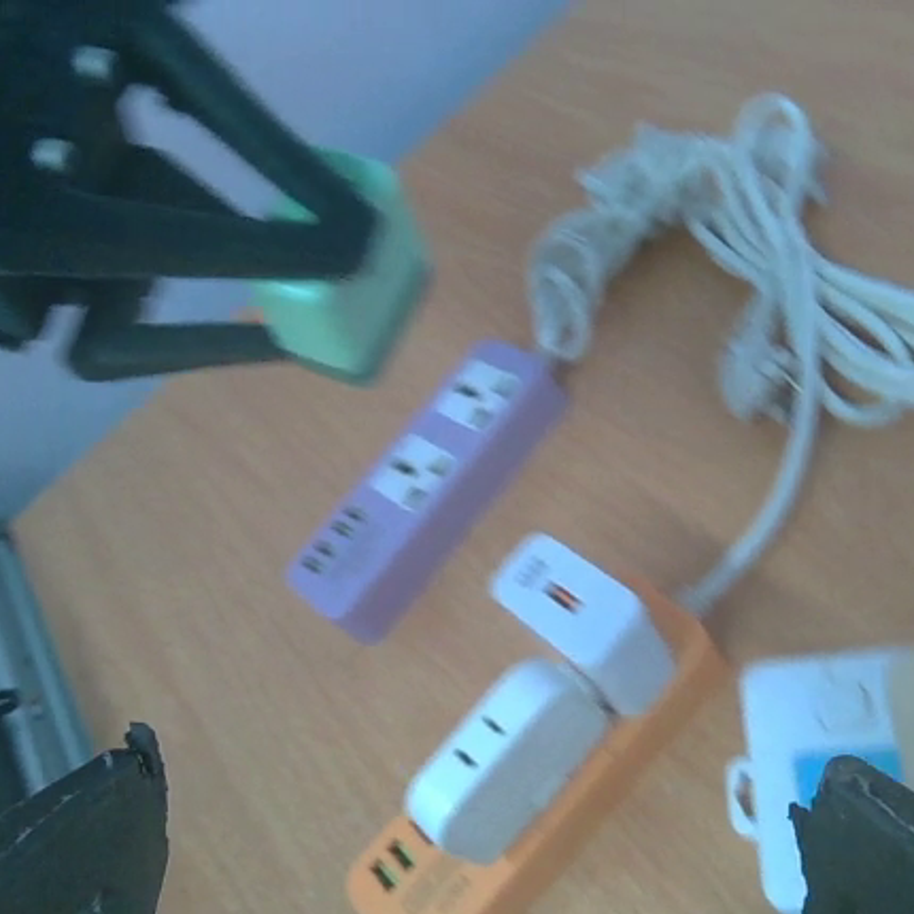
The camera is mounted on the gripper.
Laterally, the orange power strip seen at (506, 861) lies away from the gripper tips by 8 millimetres right.
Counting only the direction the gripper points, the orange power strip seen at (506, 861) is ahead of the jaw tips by 130 millimetres.
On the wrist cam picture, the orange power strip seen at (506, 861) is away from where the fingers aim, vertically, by 160 millimetres down.
